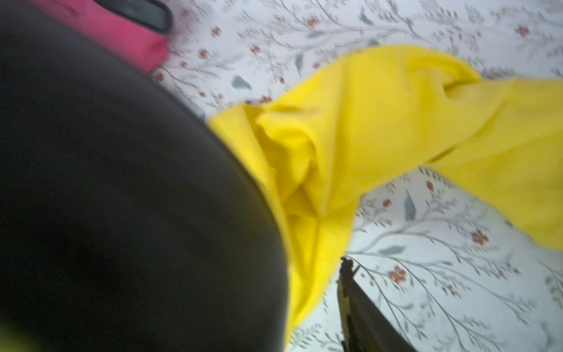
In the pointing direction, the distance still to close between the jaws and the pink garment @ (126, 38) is 24.0 cm.
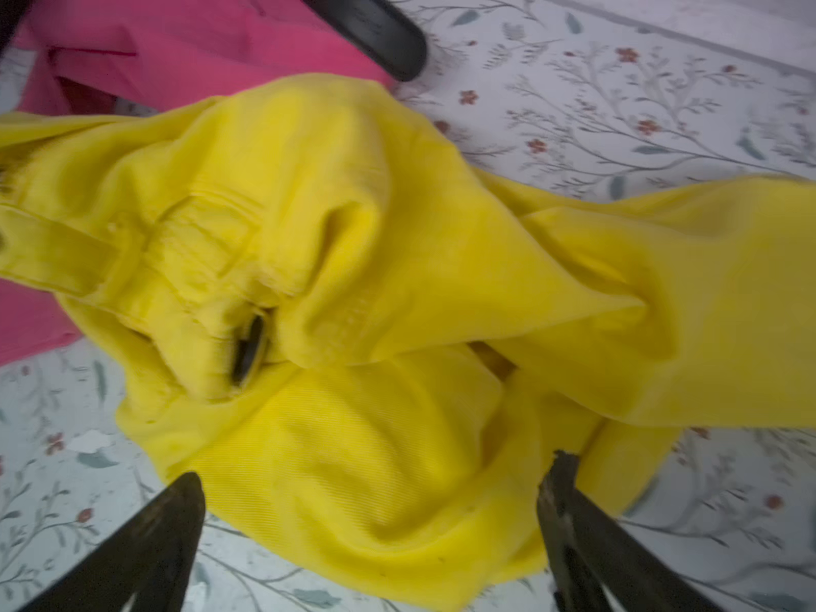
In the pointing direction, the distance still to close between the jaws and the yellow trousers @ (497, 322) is 9.1 cm.
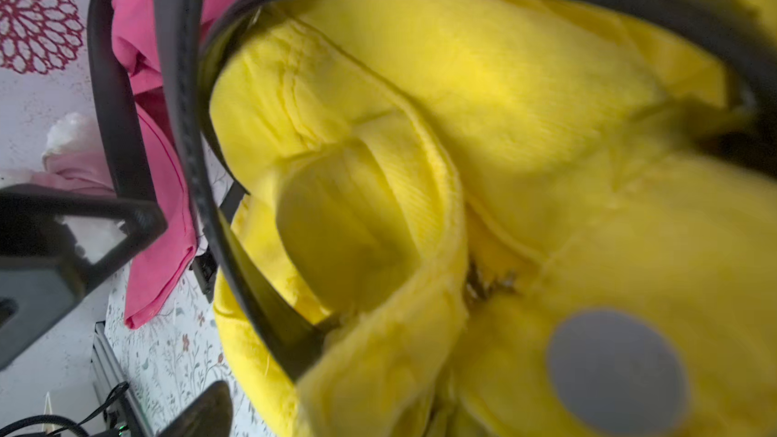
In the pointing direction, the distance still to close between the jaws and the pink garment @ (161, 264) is 26.2 cm.
